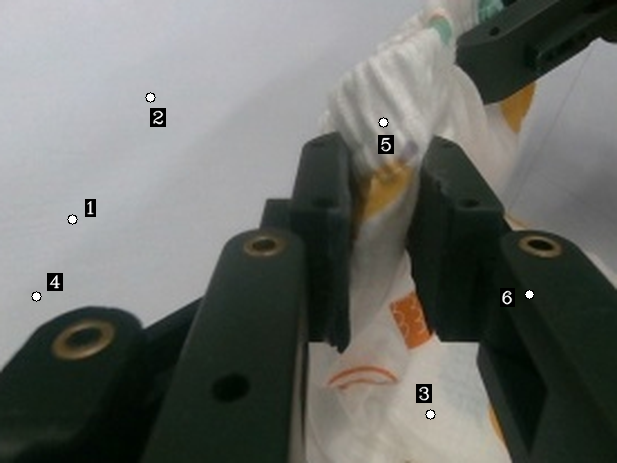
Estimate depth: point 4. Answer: 6.7 in
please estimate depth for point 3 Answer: 6.7 in
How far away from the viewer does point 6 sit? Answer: 2.4 in
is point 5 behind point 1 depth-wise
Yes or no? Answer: No
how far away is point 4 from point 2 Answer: 4.0 in
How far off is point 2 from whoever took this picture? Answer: 8.9 in
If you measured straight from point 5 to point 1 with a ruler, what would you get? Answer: 5.4 in
